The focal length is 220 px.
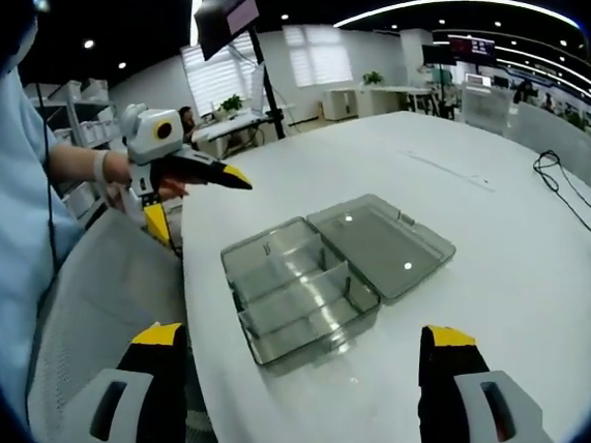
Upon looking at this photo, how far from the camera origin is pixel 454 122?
767 millimetres

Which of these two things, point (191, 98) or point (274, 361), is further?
point (191, 98)

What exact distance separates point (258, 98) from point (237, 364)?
0.972 meters

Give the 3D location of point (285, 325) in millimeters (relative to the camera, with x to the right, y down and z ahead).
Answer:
(-12, 108, 210)

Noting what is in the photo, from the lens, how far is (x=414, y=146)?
1.795 ft

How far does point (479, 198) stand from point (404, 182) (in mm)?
160

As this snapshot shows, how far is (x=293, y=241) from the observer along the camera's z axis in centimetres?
29.5

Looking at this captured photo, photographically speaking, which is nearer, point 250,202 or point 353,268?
point 353,268

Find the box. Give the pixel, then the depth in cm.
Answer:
[298,289], 19.2 cm

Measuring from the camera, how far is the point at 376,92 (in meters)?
3.128

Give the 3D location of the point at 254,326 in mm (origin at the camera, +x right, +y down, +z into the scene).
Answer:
(-41, 101, 192)

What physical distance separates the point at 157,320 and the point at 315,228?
24.9 centimetres

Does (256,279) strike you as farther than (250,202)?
No

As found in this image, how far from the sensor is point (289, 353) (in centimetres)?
14.2

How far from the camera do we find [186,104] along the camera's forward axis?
382.7cm

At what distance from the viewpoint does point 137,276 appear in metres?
0.247

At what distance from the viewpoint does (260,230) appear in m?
0.360

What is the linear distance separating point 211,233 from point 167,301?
0.514ft
